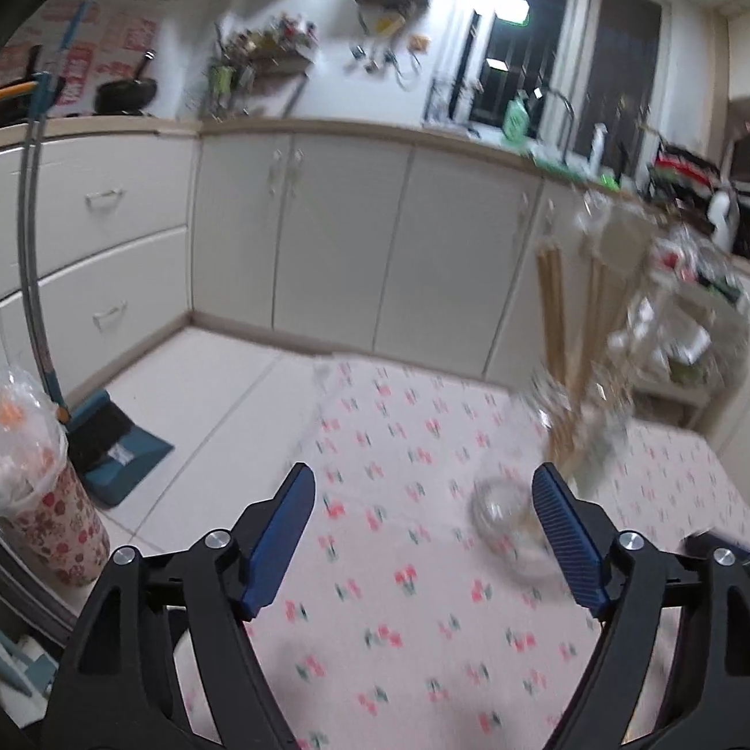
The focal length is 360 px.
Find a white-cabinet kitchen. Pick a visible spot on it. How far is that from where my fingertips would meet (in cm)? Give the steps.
Where the fingertips would meet: pixel (421, 468), depth ~ 13.1 cm
White-cabinet kitchen: pixel (464, 222), depth ~ 94.7 cm
Ahead = object depth - fingertip depth = 94.7 - 13.1 = 81.6 cm
Right of the fingertips ~ 12.0 cm
Down from the fingertips ~ -47.2 cm
Total distance = sqrt(ahead**2 + right**2 + down**2) = sqrt(81.6**2 + 12.0**2 + (-47.2)**2) = 95.0 cm
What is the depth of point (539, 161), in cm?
82.1
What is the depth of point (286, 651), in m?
0.129
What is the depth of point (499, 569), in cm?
20.6
